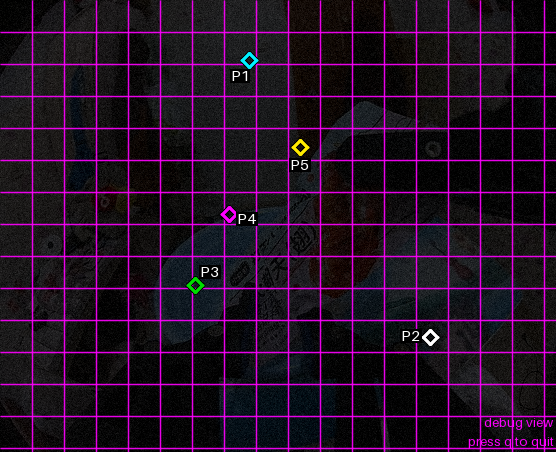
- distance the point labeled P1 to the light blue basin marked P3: 151.9 cm
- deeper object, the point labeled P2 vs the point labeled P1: The point labeled P1
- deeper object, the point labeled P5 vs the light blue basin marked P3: The point labeled P5
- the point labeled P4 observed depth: 168.7 cm
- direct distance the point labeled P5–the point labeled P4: 76.6 cm
